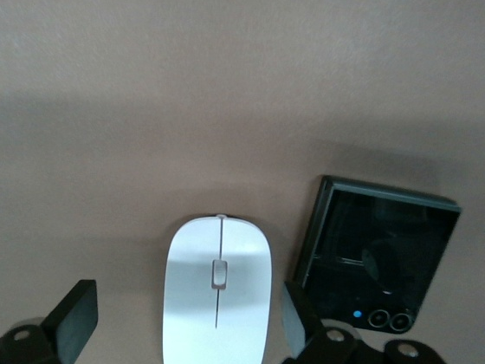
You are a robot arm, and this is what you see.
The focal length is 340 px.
Question: By how much, and which way, is the white mouse at [217, 305] off to the side of the gripper?
Answer: right: 0.014 m

Question: Tell me the along-axis distance from the gripper's tips to the white mouse at [217, 305].
Answer: about 0.010 m

Question: How much should the hand move up or down, in its own frame, to line up with the white mouse at [217, 305]?
Answer: down: 0.007 m

